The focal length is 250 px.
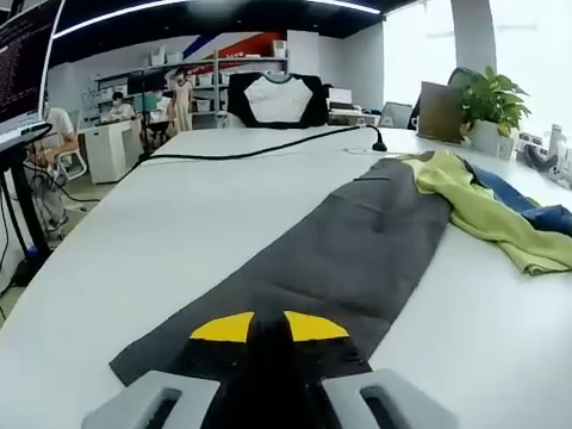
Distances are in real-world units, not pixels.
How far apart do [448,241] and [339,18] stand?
5.34 metres

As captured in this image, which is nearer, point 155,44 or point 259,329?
point 259,329

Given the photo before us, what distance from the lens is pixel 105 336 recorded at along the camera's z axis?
0.10 meters

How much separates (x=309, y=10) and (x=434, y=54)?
2.54 meters

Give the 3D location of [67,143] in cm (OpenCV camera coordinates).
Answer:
(-167.5, -52.4, 131.4)

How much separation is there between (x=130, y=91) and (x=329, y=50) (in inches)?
163.68

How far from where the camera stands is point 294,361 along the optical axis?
0.07m

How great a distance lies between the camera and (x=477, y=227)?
201 millimetres

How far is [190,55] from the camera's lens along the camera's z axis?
423.5 centimetres

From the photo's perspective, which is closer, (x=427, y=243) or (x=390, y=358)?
(x=390, y=358)

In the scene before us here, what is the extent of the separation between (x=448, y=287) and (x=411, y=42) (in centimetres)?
423.1

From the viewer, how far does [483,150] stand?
77.0cm

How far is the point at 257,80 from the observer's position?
3.473ft

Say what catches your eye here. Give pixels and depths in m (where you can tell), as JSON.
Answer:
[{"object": "potted plant", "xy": [489, 110]}, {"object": "white counter", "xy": [156, 218], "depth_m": 0.227}, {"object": "black cable", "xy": [260, 151]}, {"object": "yellow-and-blue garment", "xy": [502, 211]}, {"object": "dark grey template", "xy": [342, 259], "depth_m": 0.173}, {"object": "laptop", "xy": [1, 80]}]

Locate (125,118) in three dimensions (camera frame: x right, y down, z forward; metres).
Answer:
(-2.609, -1.548, 3.259)

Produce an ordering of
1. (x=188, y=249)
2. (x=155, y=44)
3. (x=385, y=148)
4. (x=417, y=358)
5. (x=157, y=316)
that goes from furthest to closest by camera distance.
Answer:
(x=155, y=44), (x=385, y=148), (x=188, y=249), (x=157, y=316), (x=417, y=358)

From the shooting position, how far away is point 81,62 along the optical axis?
3.49m

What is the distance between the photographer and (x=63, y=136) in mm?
1283
